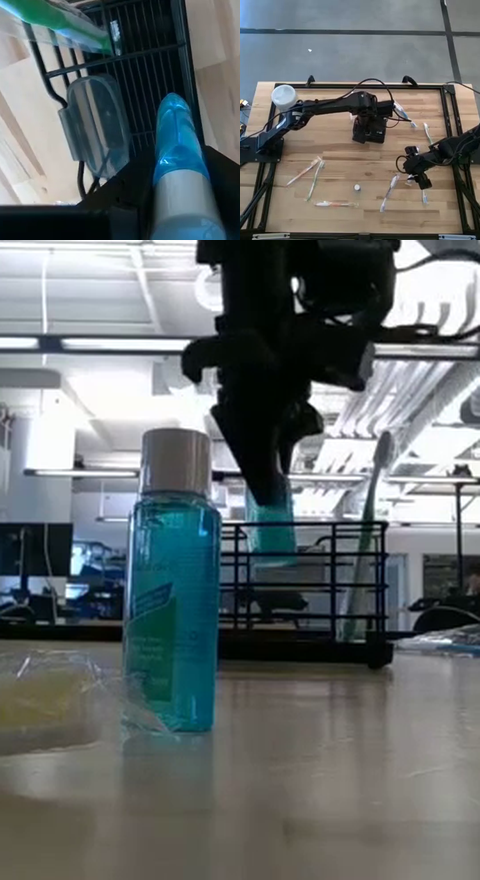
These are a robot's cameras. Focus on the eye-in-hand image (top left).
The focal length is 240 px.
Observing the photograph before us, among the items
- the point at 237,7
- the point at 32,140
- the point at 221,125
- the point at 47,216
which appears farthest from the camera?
the point at 32,140

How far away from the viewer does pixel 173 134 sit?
0.096m

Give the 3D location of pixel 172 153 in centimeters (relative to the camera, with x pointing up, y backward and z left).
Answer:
(-1.2, -8.4, -1.9)

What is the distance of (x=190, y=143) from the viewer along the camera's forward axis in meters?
0.089

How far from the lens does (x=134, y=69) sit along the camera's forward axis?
0.202 meters

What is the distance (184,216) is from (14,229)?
4.2cm

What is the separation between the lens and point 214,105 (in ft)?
0.678

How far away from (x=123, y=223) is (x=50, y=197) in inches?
9.59

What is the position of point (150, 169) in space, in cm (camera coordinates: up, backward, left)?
(-1.7, -8.0, -1.1)

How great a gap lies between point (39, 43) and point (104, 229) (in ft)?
0.714

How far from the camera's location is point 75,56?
219mm

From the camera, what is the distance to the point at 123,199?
62 millimetres

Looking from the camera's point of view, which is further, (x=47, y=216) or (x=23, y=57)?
(x=23, y=57)

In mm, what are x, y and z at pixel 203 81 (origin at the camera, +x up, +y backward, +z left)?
(34, -203, -75)

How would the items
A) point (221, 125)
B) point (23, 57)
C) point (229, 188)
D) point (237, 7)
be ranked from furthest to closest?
point (23, 57), point (221, 125), point (237, 7), point (229, 188)

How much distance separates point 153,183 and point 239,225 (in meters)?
0.029

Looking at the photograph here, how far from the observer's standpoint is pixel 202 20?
0.621 feet

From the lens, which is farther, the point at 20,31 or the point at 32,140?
the point at 32,140

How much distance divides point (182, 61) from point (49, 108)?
0.134 meters

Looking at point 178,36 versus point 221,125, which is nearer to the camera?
point 178,36

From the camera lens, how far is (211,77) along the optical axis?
0.657 ft

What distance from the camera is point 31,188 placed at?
0.272 m
